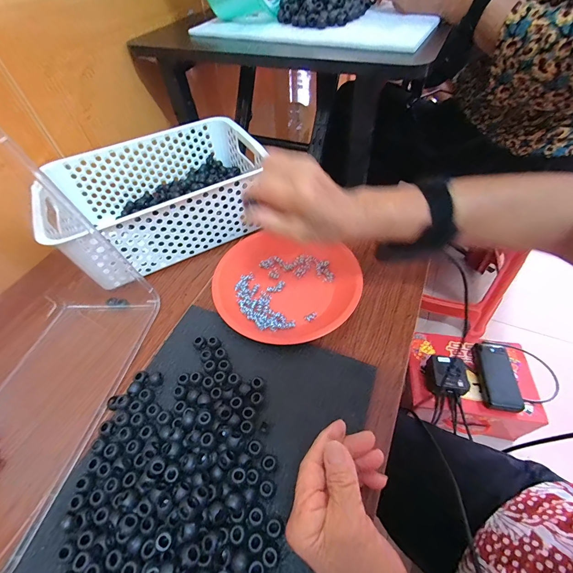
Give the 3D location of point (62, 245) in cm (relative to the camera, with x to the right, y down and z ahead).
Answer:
(-27.0, -4.9, 36.6)

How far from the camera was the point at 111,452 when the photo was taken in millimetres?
295

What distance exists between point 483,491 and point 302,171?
0.418 m

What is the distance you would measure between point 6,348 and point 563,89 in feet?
2.606

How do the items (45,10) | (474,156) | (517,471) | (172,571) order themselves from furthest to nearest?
(474,156), (45,10), (517,471), (172,571)

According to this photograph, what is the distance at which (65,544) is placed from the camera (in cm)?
25.3

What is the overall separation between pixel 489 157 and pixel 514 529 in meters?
0.545

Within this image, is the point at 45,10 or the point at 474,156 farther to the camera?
the point at 474,156

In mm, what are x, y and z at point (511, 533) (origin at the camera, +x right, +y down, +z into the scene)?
(211, 232, 284)

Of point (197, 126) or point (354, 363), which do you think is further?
point (197, 126)

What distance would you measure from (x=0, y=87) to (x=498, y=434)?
1.158 m

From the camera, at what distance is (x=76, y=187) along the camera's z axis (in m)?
0.493

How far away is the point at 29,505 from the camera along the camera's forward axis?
29.0 cm

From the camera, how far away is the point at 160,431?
0.302m

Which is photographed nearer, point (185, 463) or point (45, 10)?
point (185, 463)

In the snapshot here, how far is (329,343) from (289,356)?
0.051 m

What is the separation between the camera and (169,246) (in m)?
0.438

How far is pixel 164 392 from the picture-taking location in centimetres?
33.3

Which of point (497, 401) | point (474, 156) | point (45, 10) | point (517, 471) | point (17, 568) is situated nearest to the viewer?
point (17, 568)

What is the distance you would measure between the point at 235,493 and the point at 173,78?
62.2 cm

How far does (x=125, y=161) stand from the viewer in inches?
19.83

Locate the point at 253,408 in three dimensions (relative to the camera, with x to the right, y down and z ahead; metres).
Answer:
(-0.033, 0.125, 0.310)

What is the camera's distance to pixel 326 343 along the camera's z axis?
370mm
